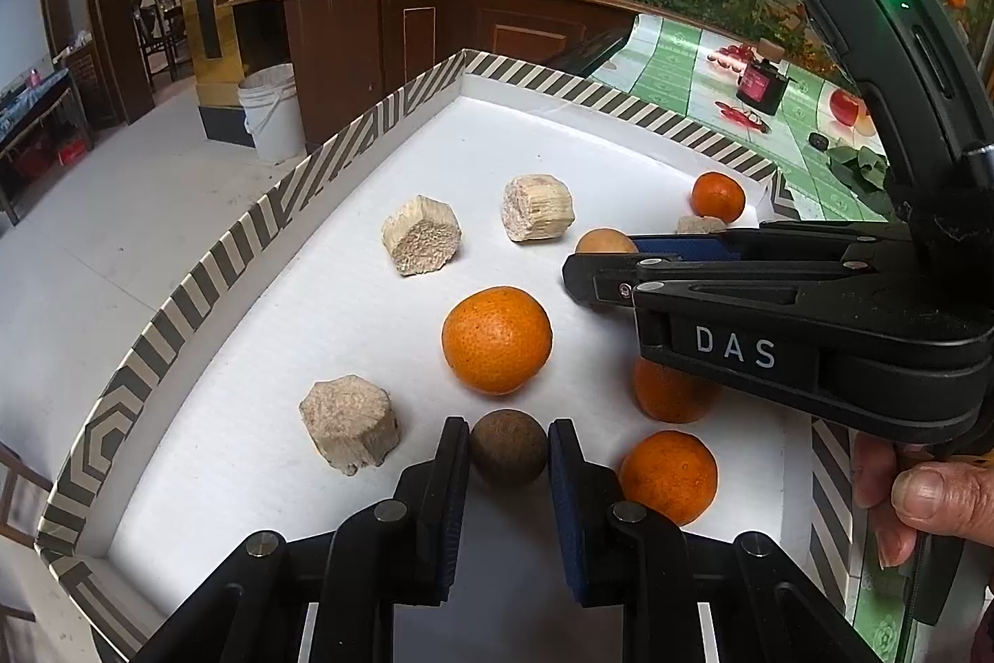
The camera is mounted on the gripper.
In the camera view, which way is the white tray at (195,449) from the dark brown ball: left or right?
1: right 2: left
2
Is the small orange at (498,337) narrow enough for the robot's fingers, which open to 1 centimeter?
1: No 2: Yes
1
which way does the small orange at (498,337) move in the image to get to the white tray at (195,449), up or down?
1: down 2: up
1
